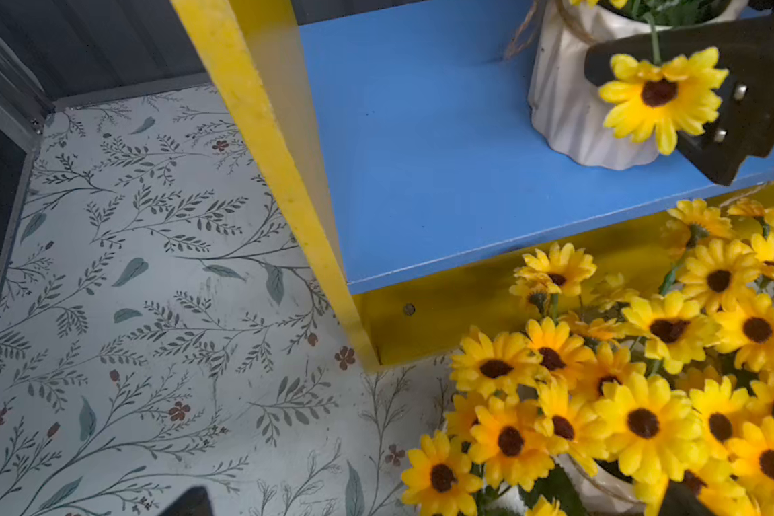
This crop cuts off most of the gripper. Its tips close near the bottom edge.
Give the along-axis distance from the fingertip plane to the blue board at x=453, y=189. (in cm) -> 18.0 centimeters
What planar move lines the claw up with the blue board, no forward motion? (in cm) -> right by 1.2 centimeters / up by 0.2 centimeters
How far is the white pot at x=569, y=110 displaced vertically from the end effector's aim, in the end effector frame? (in cm) -> up by 4.2 centimeters
What side-to-side motion aligns the claw with the white pot at x=569, y=110? (in cm) -> right by 7.3 centimeters
If the hand keeps moving straight where it points, how far until the fingertips are level with the white pot at x=569, y=110? (in cm) -> 18.5 centimeters
